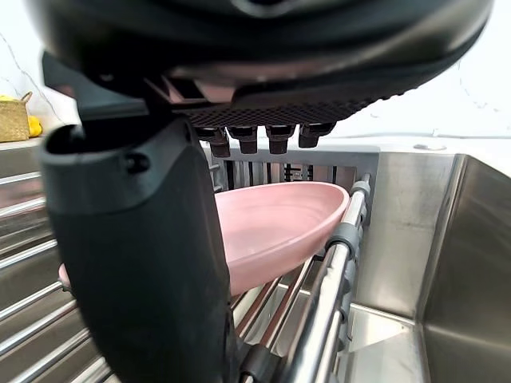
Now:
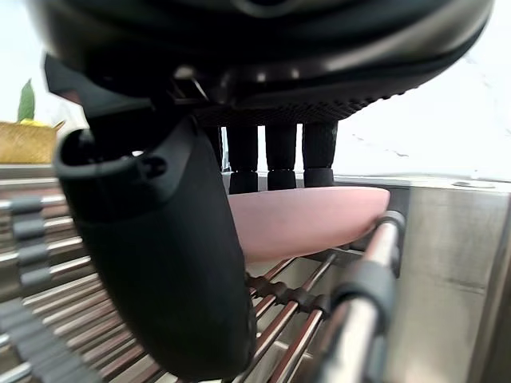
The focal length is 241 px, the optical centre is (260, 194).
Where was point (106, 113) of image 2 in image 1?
on the gripper
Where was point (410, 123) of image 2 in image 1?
hidden
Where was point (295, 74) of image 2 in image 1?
on the gripper
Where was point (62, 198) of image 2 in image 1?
hidden
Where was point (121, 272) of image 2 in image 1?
on the gripper
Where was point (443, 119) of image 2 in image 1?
hidden
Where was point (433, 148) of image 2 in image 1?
[403, 107]
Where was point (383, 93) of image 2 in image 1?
on the gripper
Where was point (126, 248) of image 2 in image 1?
on the gripper
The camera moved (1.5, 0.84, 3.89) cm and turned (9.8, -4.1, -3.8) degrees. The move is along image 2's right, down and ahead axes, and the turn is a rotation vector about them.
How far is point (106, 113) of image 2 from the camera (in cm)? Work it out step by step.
In image 1: it moves with the camera, so can't triangulate
Estimated depth ≈ 5.3 cm
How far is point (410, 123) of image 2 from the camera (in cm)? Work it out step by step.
In image 1: hidden, so can't triangulate
Estimated depth ≈ 33.2 cm
